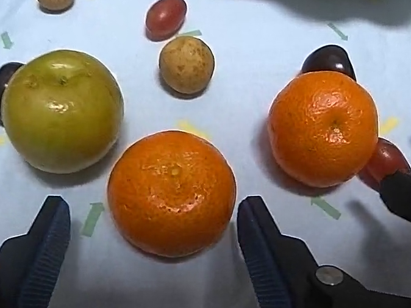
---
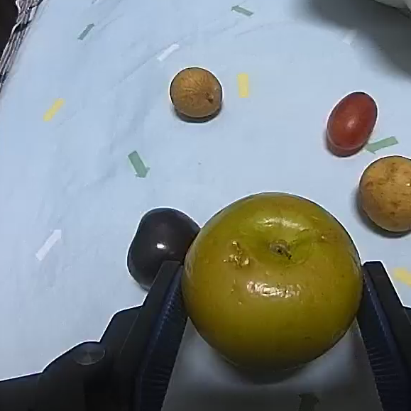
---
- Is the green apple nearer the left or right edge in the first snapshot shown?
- left
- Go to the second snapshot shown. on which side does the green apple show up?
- right
